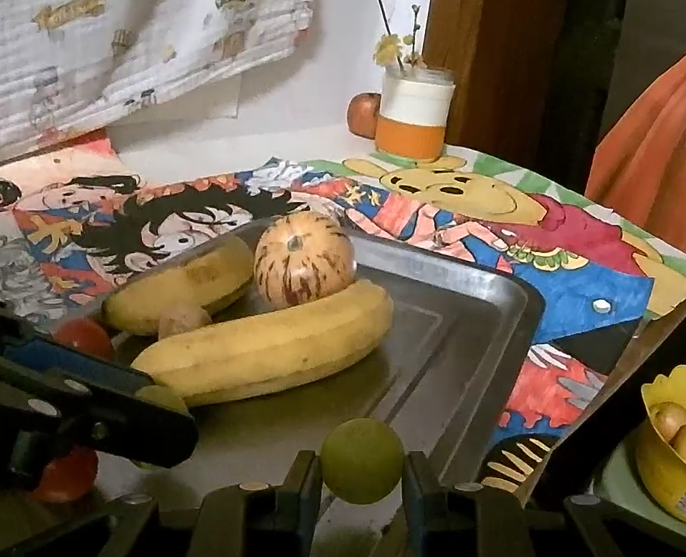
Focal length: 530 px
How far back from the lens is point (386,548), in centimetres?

15.3 cm

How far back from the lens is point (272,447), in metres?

0.196 m

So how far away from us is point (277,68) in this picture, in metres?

0.611 m

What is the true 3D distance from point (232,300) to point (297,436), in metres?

0.100 m

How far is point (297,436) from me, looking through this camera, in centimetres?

20.3 cm

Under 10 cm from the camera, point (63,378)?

No

